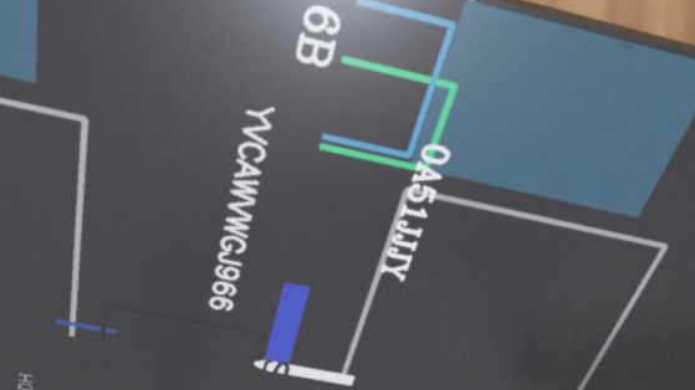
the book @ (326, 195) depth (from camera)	4.7 in.
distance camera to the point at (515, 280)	5.1 in.
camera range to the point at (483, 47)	4.2 in.
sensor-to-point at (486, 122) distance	4.4 in.
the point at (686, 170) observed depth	4.7 in.
